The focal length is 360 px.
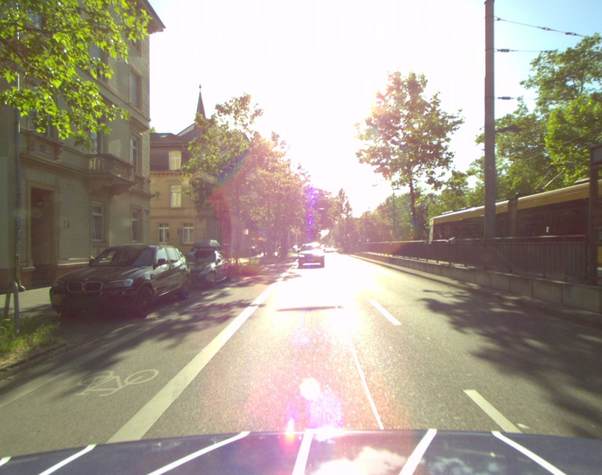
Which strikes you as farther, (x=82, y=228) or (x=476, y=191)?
(x=476, y=191)

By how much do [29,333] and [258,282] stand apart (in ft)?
36.4

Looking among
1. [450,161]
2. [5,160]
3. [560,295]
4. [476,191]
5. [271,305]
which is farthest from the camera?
[476,191]

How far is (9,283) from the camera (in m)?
11.8

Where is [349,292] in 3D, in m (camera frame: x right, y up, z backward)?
(1.52, -1.71, -11.22)

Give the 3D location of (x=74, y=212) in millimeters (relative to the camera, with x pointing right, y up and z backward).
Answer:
(-9171, 1001, -15043)

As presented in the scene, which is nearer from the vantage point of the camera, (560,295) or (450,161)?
(560,295)

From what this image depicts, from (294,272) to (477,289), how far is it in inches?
512

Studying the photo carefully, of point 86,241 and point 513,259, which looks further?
point 86,241

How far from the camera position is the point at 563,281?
7.33 meters

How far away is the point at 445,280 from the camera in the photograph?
491 inches

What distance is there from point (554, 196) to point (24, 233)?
61.5 ft

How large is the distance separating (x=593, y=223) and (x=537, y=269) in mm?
1972

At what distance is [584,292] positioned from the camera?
6633 mm

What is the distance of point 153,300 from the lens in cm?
881

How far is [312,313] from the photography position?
8.78 m

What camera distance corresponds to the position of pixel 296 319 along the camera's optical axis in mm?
8055

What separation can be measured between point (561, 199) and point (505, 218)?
3.93 m

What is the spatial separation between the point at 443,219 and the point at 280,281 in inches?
546

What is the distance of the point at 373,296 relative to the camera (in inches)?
401

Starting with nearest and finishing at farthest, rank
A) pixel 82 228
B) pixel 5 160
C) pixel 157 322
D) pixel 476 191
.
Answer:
pixel 157 322, pixel 5 160, pixel 82 228, pixel 476 191

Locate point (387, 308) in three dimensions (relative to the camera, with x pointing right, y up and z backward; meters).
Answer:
(2.02, -1.64, -8.32)

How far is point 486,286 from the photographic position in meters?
10.1
